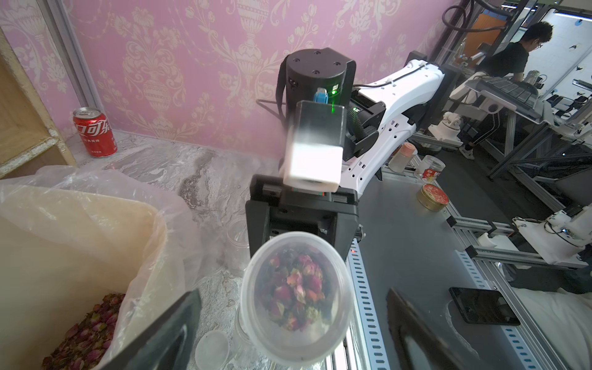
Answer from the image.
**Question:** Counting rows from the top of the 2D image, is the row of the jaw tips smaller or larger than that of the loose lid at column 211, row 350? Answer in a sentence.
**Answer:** The row number is smaller for the jaw tips.

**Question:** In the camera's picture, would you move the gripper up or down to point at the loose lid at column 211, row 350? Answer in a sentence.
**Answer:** Move the hand down.

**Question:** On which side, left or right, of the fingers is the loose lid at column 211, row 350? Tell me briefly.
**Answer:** Left, judging by the image.

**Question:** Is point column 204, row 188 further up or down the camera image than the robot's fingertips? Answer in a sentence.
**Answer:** Point column 204, row 188 is further up in the camera image.

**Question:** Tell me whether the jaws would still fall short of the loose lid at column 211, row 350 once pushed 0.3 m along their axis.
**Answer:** No.

